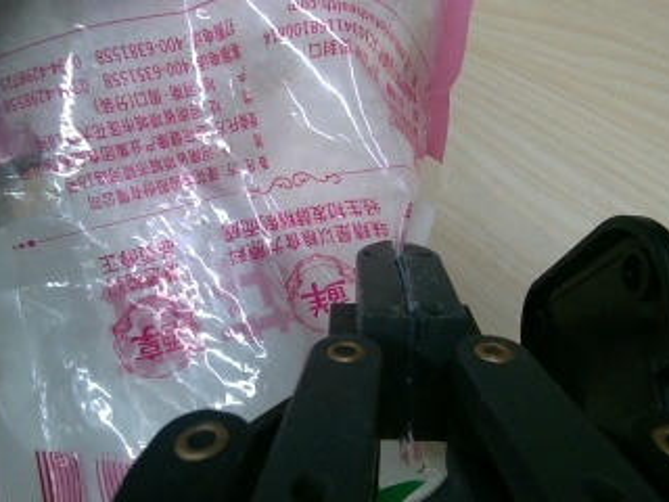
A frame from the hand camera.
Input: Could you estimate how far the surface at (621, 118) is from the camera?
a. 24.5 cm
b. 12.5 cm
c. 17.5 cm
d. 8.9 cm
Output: a
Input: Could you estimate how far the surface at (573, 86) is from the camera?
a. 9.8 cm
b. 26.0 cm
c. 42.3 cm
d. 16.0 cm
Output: b
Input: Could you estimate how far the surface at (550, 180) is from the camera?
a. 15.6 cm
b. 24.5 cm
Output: b
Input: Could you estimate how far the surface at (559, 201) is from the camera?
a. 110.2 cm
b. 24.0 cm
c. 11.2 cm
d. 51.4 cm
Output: b
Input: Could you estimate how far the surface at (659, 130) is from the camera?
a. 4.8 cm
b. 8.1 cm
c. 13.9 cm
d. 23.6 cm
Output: d
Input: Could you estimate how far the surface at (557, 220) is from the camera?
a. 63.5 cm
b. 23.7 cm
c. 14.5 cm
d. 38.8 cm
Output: b
